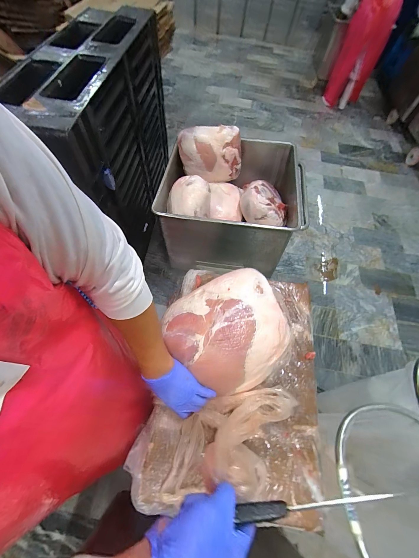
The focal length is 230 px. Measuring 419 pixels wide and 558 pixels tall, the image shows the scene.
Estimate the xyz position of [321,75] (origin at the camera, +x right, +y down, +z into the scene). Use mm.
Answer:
(1021, -1848, 2086)

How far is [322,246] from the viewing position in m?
1.685

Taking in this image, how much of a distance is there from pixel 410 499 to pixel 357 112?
2.719m

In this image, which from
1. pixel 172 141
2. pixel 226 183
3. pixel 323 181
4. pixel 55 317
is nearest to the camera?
pixel 55 317

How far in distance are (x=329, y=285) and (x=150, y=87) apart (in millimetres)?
1793

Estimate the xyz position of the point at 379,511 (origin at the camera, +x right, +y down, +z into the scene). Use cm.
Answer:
(46.2, 63.5, 62.5)

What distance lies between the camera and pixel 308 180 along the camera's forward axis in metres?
1.881

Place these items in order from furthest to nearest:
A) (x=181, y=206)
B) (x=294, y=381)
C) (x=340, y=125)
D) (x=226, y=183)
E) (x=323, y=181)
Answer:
(x=340, y=125) > (x=323, y=181) > (x=226, y=183) > (x=181, y=206) > (x=294, y=381)

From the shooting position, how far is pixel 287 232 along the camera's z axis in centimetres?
94.5

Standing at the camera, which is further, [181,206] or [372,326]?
[372,326]

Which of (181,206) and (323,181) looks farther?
(323,181)

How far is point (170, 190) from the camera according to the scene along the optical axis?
115.2cm

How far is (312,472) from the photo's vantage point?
506mm

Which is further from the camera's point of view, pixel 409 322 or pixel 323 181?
pixel 323 181

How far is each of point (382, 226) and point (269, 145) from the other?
3.772 ft

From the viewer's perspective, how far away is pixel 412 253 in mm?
1611

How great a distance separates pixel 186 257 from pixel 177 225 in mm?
237

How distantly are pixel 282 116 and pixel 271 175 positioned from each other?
1.563 meters

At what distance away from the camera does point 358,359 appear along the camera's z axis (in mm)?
1306

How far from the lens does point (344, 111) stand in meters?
2.158

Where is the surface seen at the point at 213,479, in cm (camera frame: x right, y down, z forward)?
(0.6, 28.2, 32.3)

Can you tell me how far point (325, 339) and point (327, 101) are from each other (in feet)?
7.300

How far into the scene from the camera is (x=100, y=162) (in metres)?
0.893
